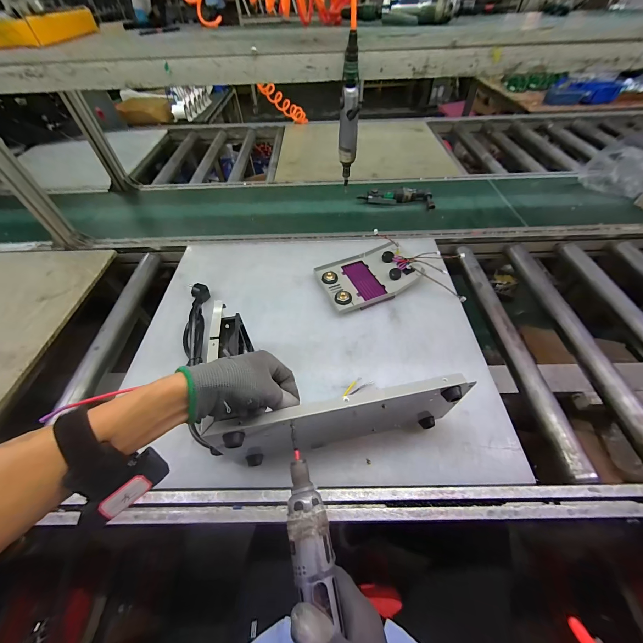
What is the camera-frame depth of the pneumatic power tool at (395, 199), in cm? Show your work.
Edge pixels: (356, 197), (434, 204)
Actual size parallel to the image plane: about 25.4 cm
Size in pixels = sqrt((434 - 356)^2 + (204 - 197)^2) = 78 px
Focal length: about 270 px
Depth = focal length * actual size / size in pixels = 270 * 25.4 / 78 = 87.9 cm
